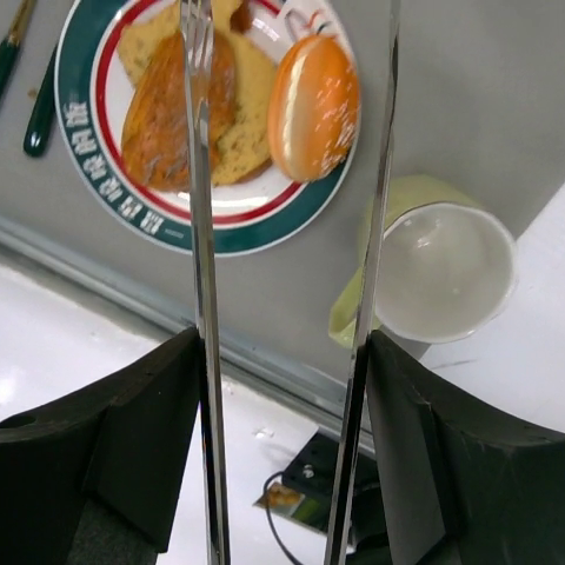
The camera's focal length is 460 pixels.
The distance between the lens and the round plate is 338 mm.
The span of the sesame bun near (312, 112) along its longest direction is 82 mm.
The width of the sesame bun near (312, 112) is 52 mm.
From the lens, the yellow-green cup is about 279 mm away.
